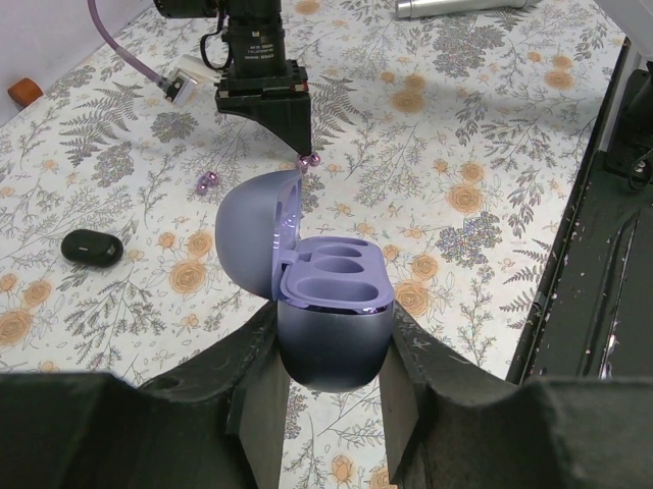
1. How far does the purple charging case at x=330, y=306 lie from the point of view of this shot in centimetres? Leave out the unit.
9.3
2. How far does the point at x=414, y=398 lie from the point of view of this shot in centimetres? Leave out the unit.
7.3
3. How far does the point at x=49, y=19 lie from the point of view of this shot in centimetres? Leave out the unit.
62.8
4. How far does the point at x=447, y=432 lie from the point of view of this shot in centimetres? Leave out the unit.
5.2
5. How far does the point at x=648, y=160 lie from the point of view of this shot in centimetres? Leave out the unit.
51.5
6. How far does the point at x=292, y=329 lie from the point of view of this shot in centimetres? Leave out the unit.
9.7
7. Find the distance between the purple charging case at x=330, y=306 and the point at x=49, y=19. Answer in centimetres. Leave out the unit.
74.0
